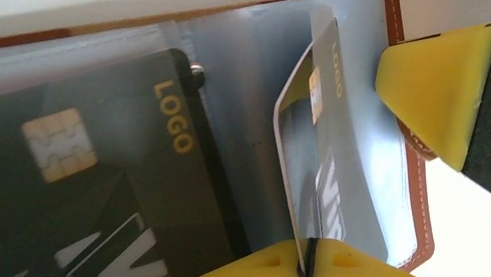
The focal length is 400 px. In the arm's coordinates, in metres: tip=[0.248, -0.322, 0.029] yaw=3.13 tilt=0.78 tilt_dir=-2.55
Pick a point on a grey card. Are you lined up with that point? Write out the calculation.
Grey card: pixel (329, 174)
Going straight down, the gripper lands at: (277, 244)
Offset right in the image ≈ 0.015 m
Offset up in the image ≈ 0.018 m
Image right, in the arm's axes = (cos(yaw), sin(yaw)) = (cos(3.13), sin(3.13)) = (-1.000, 0.012)
Image up, in the arm's axes = (-sin(yaw), cos(yaw)) = (-0.012, -1.000)
Move = offset right · image right + offset up · image up = 0.015 · (-1.000, 0.012) + 0.018 · (-0.012, -1.000) = (-0.015, -0.018) m
New position = tip + move = (0.248, -0.322) + (-0.015, -0.018) = (0.233, -0.340) m
Distance to move = √((-0.015)² + (-0.018)²) = 0.023 m
Lined up (within 0.02 m)? 0.023 ≥ 0.02, so no
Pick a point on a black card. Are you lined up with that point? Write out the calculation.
Black card: pixel (93, 204)
Going straight down, the gripper lands at: (277, 244)
Offset right in the image ≈ -0.043 m
Offset up in the image ≈ 0.019 m
Image right, in the arm's axes = (cos(yaw), sin(yaw)) = (cos(3.13), sin(3.13)) = (-1.000, 0.012)
Image up, in the arm's axes = (-sin(yaw), cos(yaw)) = (-0.012, -1.000)
Move = offset right · image right + offset up · image up = -0.043 · (-1.000, 0.012) + 0.019 · (-0.012, -1.000) = (0.043, -0.020) m
New position = tip + move = (0.248, -0.322) + (0.043, -0.020) = (0.291, -0.342) m
Distance to move = √(0.043² + (-0.020)²) = 0.047 m
Lined up (within 0.02 m)? 0.047 ≥ 0.02, so no
